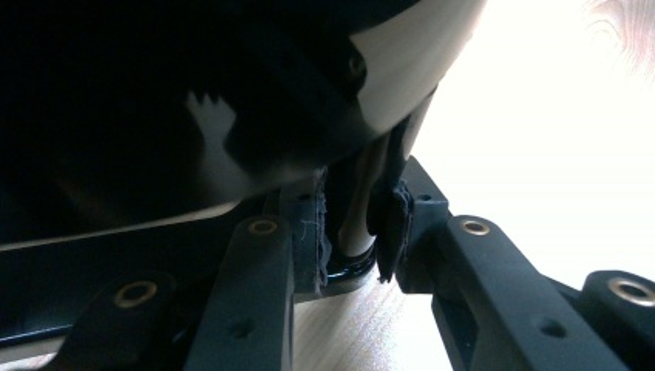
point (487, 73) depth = 18.7 centimeters
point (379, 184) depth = 8.1 centimeters
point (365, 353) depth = 11.8 centimeters
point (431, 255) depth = 8.1 centimeters
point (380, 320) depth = 12.2 centimeters
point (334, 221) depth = 9.2 centimeters
